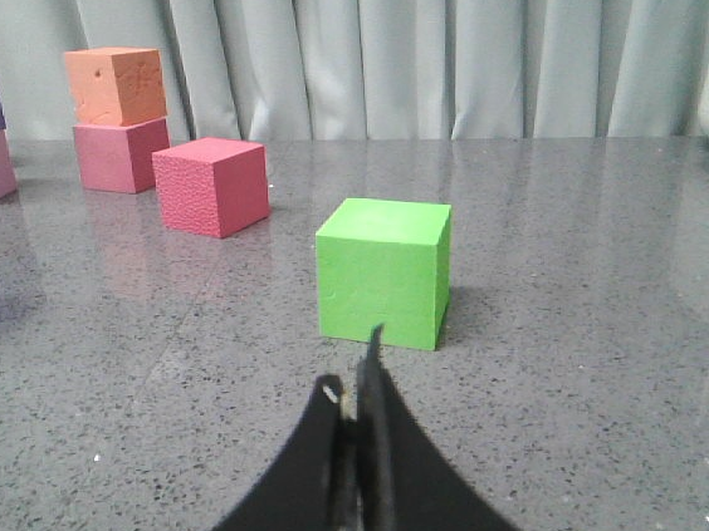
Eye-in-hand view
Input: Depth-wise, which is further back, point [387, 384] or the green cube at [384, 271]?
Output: Looks like the green cube at [384, 271].
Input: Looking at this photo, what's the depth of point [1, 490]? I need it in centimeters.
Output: Roughly 23.4 cm from the viewpoint.
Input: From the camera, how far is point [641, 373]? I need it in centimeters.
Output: Point [641, 373] sits about 29.7 cm away.
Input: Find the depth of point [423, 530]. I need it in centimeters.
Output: The depth is 6.8 cm.
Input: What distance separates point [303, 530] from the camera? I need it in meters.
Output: Estimated at 0.068 m.
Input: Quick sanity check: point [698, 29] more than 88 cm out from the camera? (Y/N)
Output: N
